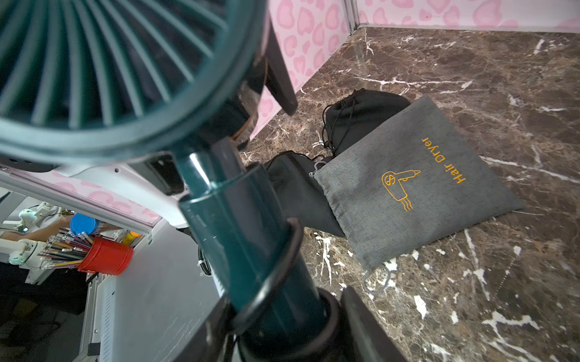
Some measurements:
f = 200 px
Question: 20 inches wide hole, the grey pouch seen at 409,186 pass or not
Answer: Yep.

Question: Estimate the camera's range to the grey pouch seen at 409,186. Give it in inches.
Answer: 13.8 inches.

